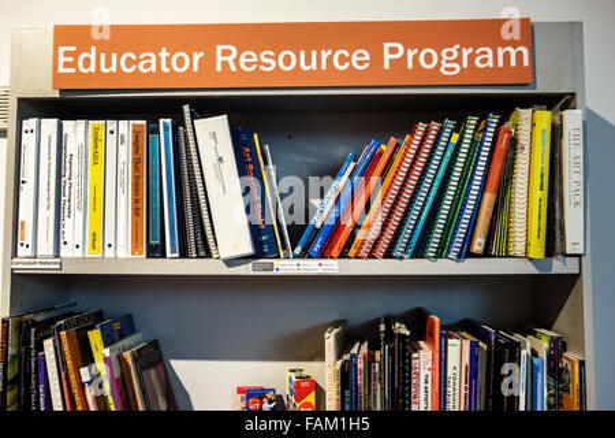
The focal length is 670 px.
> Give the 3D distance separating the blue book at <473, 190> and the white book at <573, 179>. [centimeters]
About 18.6 centimeters.
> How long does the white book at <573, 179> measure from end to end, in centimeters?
About 27.4 centimeters.
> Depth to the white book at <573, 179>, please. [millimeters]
About 1279 millimeters.
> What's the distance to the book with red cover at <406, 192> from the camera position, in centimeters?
About 133.5 centimeters.
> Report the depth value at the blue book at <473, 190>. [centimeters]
About 132.7 centimeters.
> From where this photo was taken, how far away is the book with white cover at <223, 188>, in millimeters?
About 1312 millimeters.
